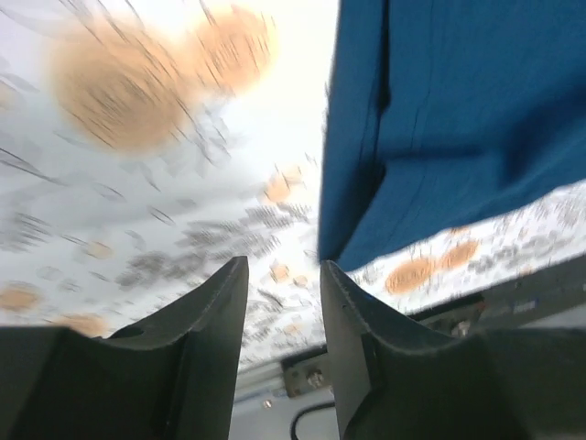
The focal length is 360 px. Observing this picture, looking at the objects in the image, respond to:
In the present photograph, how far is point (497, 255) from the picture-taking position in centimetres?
28.5

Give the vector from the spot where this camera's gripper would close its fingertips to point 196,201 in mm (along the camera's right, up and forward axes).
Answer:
(-40, 28, 17)

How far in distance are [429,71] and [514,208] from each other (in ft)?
0.456

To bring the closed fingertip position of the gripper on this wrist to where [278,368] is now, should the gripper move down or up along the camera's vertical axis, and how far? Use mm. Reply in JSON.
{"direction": "down", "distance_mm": 104}

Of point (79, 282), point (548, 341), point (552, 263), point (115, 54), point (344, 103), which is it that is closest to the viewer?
point (548, 341)

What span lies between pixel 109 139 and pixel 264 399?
0.931 ft

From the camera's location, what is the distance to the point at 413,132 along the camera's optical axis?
17.1 cm

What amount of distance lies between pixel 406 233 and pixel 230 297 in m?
0.143

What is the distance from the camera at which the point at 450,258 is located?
0.266 metres

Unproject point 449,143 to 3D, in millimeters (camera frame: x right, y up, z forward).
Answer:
(83, 41, 182)

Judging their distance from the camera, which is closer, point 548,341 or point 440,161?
point 548,341

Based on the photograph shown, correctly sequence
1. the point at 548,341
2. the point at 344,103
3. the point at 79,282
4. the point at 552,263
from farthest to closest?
the point at 552,263 > the point at 79,282 > the point at 344,103 > the point at 548,341

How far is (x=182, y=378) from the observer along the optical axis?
60 millimetres

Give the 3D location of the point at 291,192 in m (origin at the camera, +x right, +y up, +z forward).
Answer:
(0.003, 0.015, 0.180)

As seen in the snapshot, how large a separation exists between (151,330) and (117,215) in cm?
10.1

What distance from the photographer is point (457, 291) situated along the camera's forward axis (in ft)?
1.001

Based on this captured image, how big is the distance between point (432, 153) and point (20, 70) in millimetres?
176

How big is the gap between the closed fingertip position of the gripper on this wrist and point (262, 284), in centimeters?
7.6

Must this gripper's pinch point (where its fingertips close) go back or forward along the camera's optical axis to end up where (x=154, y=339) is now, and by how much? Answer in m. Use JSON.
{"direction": "back", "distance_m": 0.082}

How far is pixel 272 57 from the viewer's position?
13.4 centimetres

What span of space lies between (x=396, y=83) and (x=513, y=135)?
87 mm

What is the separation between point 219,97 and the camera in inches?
5.43

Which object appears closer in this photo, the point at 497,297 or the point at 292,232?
the point at 292,232

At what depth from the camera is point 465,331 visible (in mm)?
357

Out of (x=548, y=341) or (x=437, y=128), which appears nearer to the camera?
(x=548, y=341)

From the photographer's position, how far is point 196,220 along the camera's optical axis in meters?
0.174

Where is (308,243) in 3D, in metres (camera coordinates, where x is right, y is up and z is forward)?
(0.013, -0.012, 0.209)
